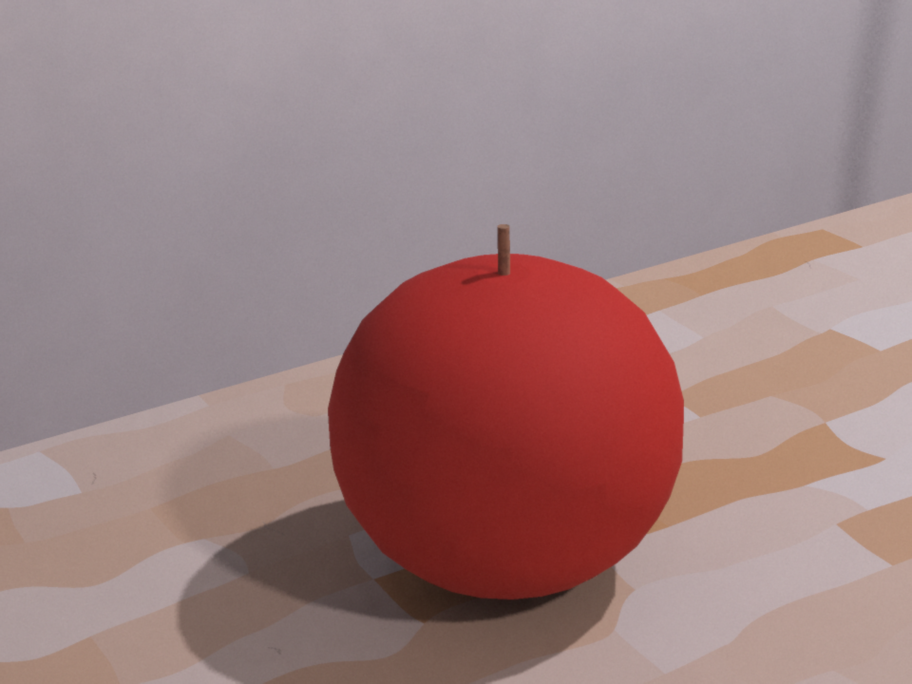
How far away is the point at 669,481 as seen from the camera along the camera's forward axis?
13.71 inches

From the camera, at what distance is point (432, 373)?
33.2 centimetres

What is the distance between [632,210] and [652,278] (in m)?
0.217

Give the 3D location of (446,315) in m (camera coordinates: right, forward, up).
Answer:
(-0.002, 0.339, 0.005)

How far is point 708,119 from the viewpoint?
738mm

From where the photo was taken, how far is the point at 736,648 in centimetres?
34.8

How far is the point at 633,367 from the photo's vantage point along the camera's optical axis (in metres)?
0.338

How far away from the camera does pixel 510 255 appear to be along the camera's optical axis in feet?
1.189

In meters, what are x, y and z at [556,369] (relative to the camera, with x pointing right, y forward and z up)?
(0.019, 0.330, -0.005)

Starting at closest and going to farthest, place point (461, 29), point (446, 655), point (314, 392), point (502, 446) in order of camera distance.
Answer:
1. point (502, 446)
2. point (446, 655)
3. point (314, 392)
4. point (461, 29)

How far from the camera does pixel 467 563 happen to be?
33.8cm

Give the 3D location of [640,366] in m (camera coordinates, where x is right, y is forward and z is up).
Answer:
(0.036, 0.340, -0.005)

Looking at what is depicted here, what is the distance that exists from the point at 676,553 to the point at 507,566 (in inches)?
2.27

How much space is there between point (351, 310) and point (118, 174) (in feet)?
0.380

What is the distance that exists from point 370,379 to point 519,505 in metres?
0.039

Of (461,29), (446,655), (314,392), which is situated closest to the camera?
(446,655)

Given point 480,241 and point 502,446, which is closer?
point 502,446

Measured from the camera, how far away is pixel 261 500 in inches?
15.97

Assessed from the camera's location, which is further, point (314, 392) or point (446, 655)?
point (314, 392)

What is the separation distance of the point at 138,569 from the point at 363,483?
0.219 ft

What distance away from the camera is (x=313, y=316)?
0.664 metres

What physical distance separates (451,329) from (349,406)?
0.027 meters

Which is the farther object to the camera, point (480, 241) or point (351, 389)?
point (480, 241)
